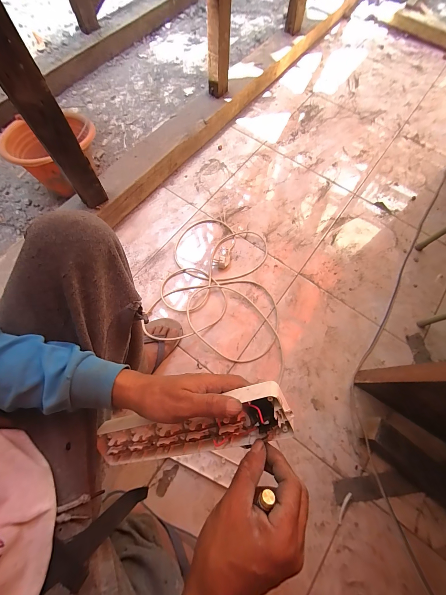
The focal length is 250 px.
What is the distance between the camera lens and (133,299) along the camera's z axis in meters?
0.360

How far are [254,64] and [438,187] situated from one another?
35.13 inches

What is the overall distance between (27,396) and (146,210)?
28.02 inches

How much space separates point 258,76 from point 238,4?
27.90 inches

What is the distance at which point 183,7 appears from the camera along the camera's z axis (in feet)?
4.144

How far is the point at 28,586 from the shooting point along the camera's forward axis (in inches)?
9.97

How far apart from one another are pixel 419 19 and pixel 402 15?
10.5 centimetres

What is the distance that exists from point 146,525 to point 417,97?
70.63 inches

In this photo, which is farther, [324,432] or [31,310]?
[324,432]

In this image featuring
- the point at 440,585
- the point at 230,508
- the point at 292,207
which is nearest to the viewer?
the point at 230,508

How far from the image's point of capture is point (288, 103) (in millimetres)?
1075

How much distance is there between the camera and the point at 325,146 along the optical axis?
97.7 cm

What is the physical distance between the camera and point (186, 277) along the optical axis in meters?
0.762

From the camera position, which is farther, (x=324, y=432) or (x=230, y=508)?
(x=324, y=432)

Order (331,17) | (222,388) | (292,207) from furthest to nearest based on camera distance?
(331,17)
(292,207)
(222,388)

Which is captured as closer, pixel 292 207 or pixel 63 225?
pixel 63 225

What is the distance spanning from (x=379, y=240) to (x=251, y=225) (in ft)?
1.438

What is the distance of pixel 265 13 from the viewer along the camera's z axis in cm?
132.4

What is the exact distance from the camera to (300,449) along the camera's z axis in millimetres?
614

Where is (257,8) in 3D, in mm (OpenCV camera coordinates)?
(190, -1579, 1341)

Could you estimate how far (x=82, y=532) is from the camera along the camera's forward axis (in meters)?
0.292

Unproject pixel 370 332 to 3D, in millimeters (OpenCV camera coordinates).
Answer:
(433, 103, 722)

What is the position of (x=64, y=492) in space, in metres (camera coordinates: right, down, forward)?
(-0.192, 0.237, 0.298)
